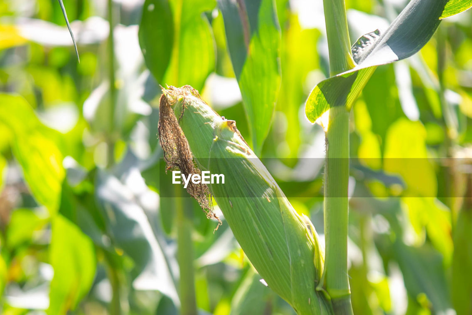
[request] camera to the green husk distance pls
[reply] around 569 millimeters
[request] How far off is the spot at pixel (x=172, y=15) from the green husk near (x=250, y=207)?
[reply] around 316 millimeters
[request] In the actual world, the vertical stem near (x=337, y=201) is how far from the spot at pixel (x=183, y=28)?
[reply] around 348 millimeters
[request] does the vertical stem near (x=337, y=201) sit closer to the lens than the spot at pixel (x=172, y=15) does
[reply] yes
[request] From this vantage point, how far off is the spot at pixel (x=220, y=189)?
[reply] around 578 millimeters
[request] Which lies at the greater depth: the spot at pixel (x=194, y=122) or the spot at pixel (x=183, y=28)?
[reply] the spot at pixel (x=183, y=28)
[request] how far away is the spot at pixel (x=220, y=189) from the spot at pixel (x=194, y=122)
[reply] around 64 millimeters
